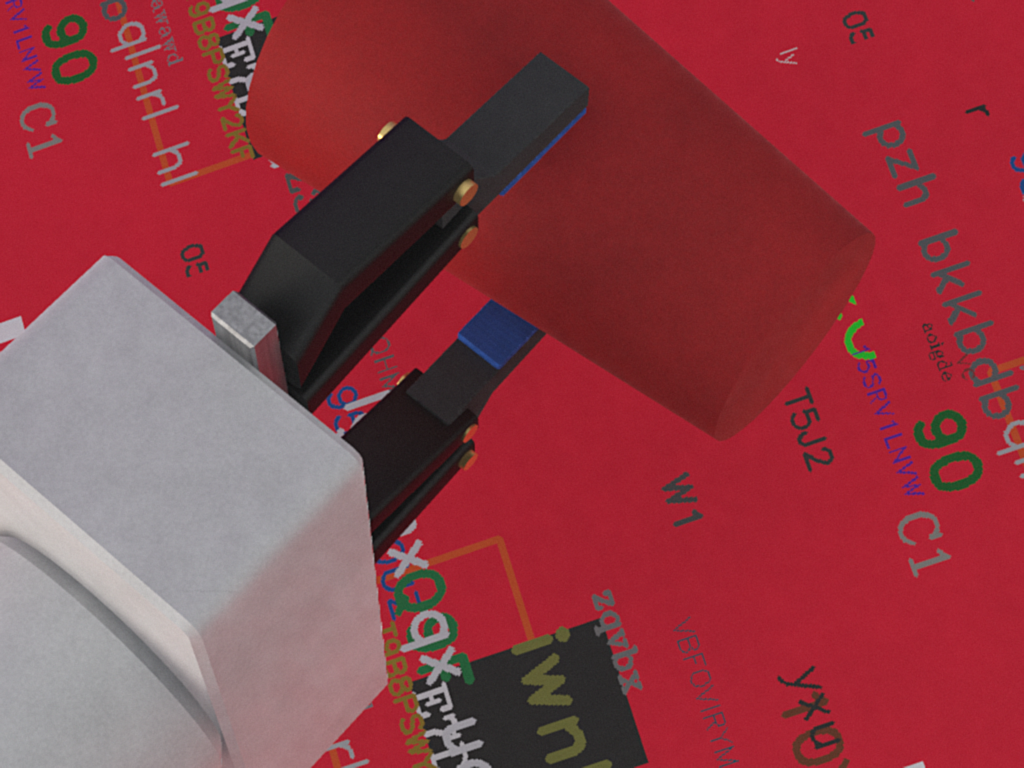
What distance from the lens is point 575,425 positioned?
556 mm

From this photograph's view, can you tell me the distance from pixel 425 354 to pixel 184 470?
0.209m

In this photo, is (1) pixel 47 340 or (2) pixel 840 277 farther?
(2) pixel 840 277

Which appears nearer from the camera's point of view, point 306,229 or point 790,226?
point 306,229

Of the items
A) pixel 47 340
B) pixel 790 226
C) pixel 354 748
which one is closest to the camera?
pixel 47 340

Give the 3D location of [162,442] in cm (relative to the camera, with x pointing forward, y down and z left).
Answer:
(36.2, 0.9, 5.5)

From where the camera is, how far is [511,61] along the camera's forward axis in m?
0.426

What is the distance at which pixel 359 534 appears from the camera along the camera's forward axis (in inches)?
15.11

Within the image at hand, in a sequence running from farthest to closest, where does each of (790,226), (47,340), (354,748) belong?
(354,748) → (790,226) → (47,340)

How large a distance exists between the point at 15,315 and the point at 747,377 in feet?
0.773

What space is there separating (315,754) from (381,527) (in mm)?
51

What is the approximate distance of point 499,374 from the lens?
476mm

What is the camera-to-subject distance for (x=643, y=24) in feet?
1.902

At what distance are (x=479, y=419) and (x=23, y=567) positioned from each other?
0.190 meters

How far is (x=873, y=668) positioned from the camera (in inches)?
20.89

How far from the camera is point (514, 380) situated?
561mm

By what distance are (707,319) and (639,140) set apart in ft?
0.117

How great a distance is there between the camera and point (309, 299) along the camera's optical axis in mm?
370

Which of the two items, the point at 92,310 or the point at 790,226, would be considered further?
the point at 790,226

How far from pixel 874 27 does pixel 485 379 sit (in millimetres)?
162

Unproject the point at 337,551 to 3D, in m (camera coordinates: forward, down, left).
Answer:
(0.380, 0.028, 0.029)

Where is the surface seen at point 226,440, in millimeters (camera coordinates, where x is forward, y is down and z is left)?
(362, 9, 45)

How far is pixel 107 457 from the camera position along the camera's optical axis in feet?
1.183
